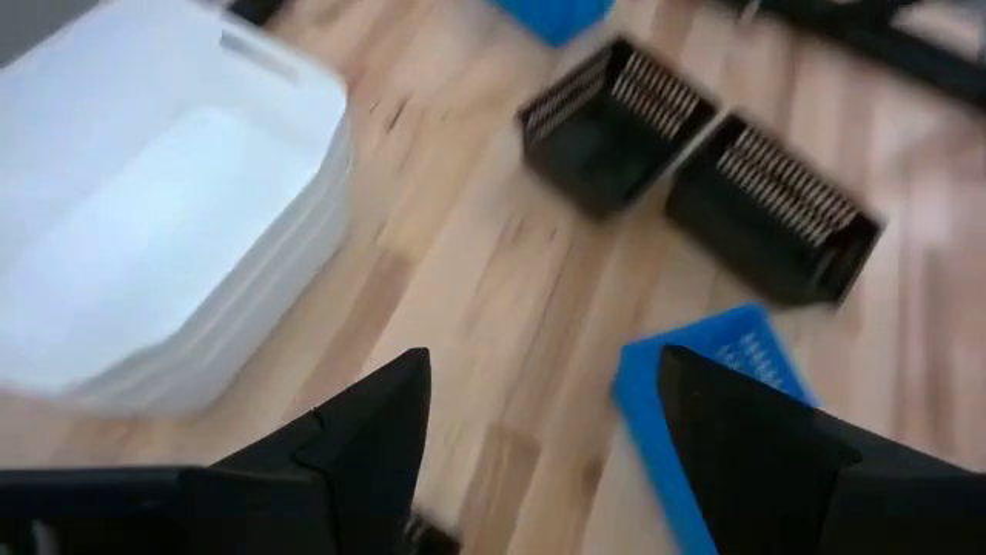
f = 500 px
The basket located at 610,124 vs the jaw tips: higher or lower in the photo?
higher
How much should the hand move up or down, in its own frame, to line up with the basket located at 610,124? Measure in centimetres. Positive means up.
3.7
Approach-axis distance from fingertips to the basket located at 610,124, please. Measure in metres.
0.391
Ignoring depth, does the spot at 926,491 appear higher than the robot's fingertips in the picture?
no
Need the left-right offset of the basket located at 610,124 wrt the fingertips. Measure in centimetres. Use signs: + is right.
9.4
